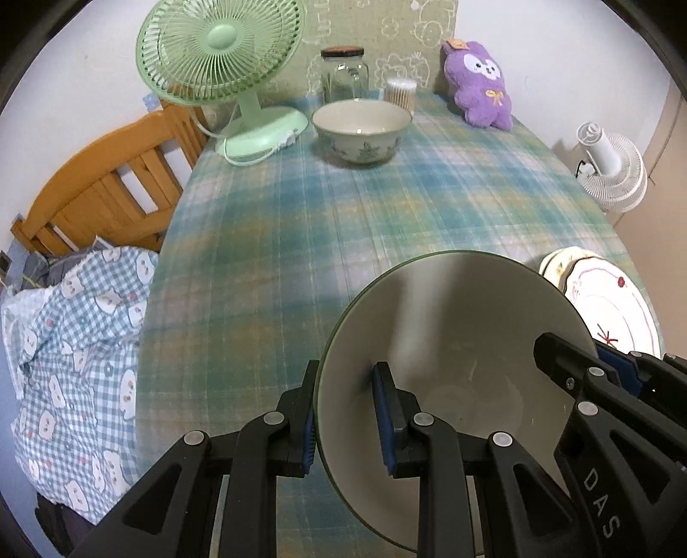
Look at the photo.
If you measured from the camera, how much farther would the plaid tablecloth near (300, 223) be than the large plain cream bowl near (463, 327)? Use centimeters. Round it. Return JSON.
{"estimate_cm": 15}
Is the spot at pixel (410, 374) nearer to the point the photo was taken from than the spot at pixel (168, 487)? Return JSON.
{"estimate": false}
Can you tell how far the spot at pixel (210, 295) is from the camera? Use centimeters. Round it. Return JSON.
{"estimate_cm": 24}
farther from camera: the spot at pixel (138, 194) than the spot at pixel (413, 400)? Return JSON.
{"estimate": true}
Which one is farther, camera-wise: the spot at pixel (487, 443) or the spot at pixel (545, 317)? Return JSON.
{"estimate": "spot at pixel (545, 317)"}
